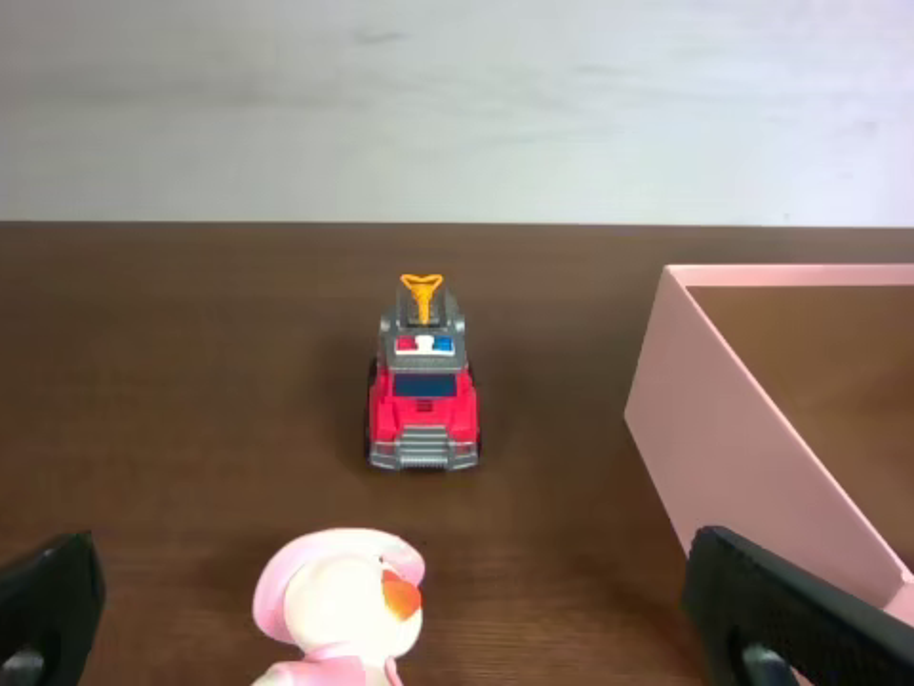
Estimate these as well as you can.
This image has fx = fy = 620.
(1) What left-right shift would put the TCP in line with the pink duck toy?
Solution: left 21 millimeters
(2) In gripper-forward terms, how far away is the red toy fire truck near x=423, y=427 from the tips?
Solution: 201 millimeters
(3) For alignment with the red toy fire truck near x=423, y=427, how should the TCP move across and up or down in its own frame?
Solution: right 13 millimeters and down 109 millimeters
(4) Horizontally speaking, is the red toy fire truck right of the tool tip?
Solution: yep
